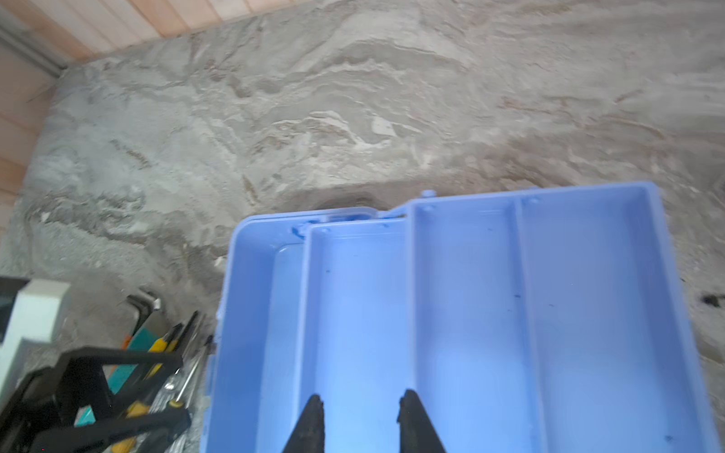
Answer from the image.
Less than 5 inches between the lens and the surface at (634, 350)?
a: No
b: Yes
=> a
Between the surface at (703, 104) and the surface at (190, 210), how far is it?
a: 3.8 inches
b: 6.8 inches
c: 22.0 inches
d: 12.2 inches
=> c
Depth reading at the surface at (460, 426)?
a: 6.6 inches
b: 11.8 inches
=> a
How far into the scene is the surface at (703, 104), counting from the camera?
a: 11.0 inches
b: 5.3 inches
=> a
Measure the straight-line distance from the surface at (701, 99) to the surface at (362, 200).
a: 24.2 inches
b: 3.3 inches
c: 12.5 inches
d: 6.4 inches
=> c
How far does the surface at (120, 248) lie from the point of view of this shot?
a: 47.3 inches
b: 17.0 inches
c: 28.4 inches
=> b
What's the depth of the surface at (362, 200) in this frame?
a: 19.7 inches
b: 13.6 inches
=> b
